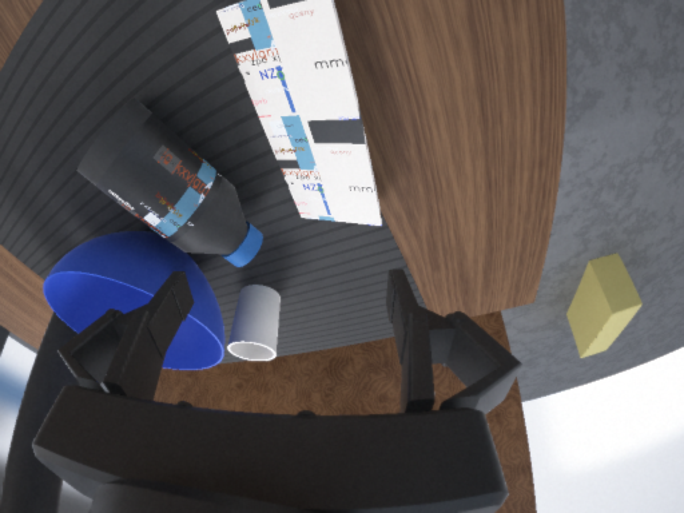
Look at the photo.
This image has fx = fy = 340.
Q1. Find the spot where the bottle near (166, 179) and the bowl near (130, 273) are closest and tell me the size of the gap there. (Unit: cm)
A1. 1.7

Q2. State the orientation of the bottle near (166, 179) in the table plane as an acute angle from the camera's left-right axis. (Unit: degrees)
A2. 56

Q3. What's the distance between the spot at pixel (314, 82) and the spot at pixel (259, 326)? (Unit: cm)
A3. 21.0

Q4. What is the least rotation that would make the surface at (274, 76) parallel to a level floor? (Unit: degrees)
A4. 20

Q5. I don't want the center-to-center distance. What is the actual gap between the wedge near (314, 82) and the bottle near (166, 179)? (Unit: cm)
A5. 3.1

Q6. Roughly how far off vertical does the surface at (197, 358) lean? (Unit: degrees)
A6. 9

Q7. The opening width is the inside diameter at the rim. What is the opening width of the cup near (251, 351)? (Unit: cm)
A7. 4.1

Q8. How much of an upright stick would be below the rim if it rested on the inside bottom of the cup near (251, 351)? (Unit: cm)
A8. 5.5

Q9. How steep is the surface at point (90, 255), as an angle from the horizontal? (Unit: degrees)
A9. 77

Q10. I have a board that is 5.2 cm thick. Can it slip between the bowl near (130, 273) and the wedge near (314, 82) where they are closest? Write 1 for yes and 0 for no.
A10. 1

